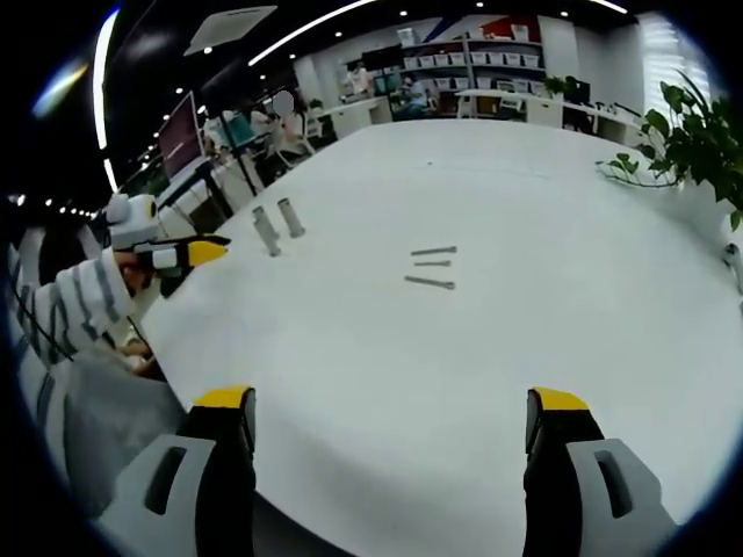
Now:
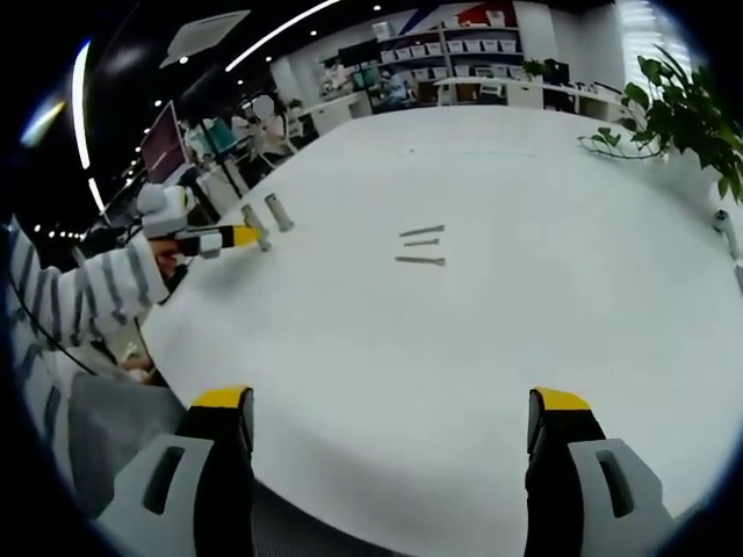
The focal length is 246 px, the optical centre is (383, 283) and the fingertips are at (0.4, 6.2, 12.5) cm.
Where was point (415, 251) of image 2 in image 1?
[425, 272]
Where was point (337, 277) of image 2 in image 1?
[345, 290]
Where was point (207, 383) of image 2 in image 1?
[209, 383]
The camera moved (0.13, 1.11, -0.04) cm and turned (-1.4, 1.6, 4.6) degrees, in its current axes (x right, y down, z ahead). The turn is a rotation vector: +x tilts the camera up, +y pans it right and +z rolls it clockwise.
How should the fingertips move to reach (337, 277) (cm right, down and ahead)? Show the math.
In image 1: (345, 290)
Lens distortion: small
With the camera's turn undone = (345, 290) rotated by (1.4, -1.6, -4.6) degrees = (338, 287)
Disparity in y = 287 - 277 = 10 px
Pixels from centre = 287 - 283 = 4 px
Depth = (focal length · move down - pixels from centre · move ahead) / disparity = (246 · 1.11 - 4 · (-0.04)) / 10 = (273.06 - (-0.16)) / 10 = 273.22 / 10 = 27.3 cm
Right of the camera = (x - centre x) · depth / focal length = (337 - 383) · 27.3 / 246 = -5.1 cm
Down from the camera = (y - centre y) · depth / focal length = (277 - 283) · 27.3 / 246 = -0.7 cm
Offset = (right, down, depth) - fingertips = (-5.1, -0.7, 27.3) - (0.4, 6.2, 12.5) = (-5.5, -6.9, 14.8) cm
Between the fingers? no
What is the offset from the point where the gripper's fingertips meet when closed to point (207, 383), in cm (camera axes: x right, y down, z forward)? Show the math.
In image 1: (209, 383)
Lens distortion: too large to triangulate
Depth by eye ≈ 21.2 cm
Right of the camera ≈ -20.2 cm
Down from the camera ≈ 11.5 cm
Offset = (right, down, depth) - fingertips = (-20.2, 11.5, 21.2) - (0.4, 6.2, 12.5) = (-20.6, 5.3, 8.7) cm
Between the fingers? no
